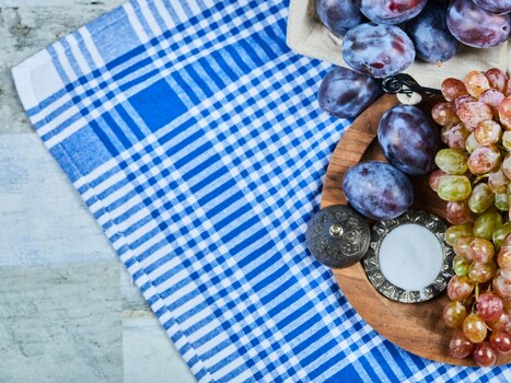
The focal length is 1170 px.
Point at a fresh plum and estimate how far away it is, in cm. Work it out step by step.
Location: (378, 49)
Opposite edges: (343, 45), (415, 55)
Size in the image = √((415 - 343)² + (55 - 45)²) = 73 px
Actual size ≈ 5.1 cm
Depth = focal length × actual size / size in the image = 1170 × 5.1 / 73 = 81.7 cm
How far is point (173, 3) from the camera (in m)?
0.956
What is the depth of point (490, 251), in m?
0.817
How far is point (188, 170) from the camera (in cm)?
93.8
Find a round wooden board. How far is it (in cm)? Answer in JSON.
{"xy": [425, 316], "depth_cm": 87.9}
